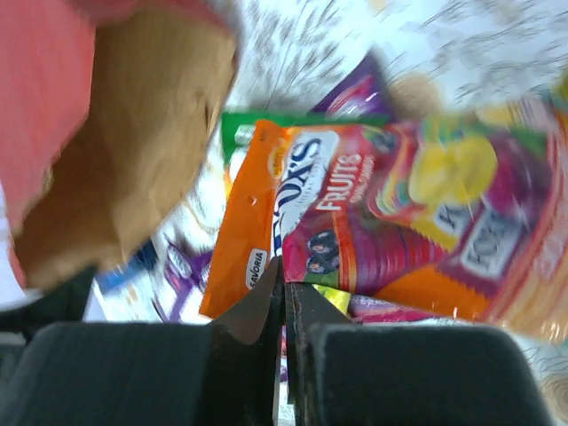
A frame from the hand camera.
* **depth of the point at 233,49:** 0.303 m
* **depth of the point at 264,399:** 0.064 m
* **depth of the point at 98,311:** 0.844 m
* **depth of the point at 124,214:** 0.437 m
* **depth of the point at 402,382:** 0.030 m
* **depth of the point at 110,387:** 0.030 m
